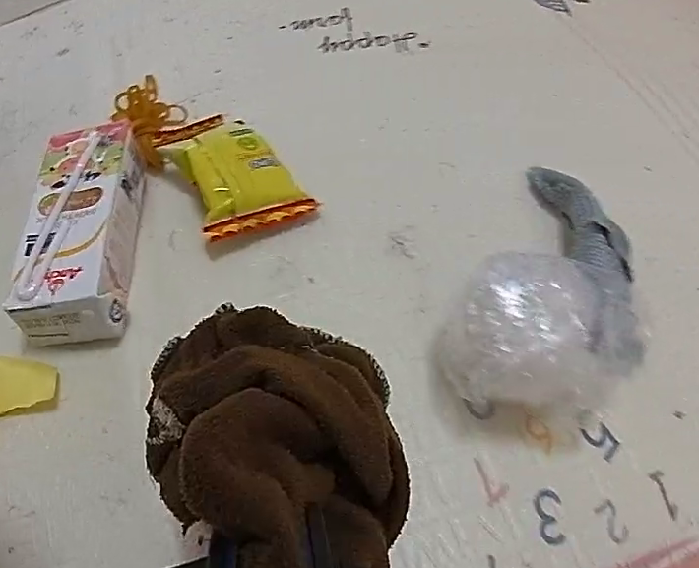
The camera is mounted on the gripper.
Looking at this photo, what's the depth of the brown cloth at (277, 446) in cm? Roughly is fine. 12 centimeters
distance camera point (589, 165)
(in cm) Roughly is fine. 38 centimeters
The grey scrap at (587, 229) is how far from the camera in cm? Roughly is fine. 30 centimeters
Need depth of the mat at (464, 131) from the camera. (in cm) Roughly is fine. 39 centimeters
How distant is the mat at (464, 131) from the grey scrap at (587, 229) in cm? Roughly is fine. 12 centimeters
